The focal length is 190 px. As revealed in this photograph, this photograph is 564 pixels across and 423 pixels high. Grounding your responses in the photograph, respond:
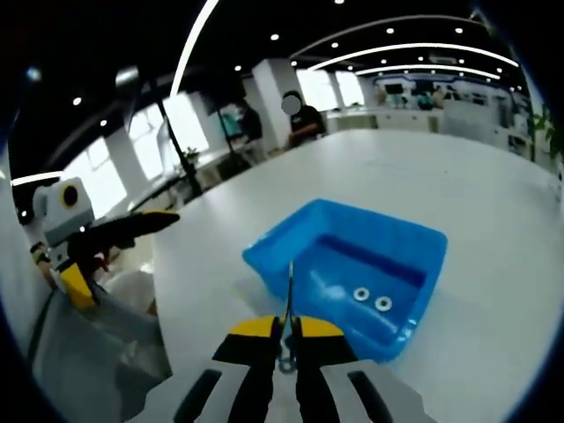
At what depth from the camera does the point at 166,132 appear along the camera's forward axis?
22.53 inches

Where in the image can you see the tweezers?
(290, 295)

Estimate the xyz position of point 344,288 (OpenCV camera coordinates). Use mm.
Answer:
(60, 64, 176)

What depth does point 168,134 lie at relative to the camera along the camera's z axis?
22.25 inches

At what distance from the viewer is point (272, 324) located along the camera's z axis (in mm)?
89

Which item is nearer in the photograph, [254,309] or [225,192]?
[254,309]

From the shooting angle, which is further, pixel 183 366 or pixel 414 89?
pixel 414 89

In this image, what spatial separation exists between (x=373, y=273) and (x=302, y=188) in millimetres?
286

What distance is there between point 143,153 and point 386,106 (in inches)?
236.07

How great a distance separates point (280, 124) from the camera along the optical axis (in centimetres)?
353.9

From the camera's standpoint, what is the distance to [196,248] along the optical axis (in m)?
0.338

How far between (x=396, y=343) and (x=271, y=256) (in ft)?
0.517

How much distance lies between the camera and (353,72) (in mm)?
4458

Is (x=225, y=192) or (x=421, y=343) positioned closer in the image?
(x=421, y=343)

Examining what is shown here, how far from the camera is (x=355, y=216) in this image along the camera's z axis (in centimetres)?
19.8

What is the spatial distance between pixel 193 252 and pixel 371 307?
0.315m

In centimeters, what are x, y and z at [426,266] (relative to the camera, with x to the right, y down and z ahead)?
(13.8, 4.0, 14.0)

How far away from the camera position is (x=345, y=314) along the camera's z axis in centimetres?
15.2
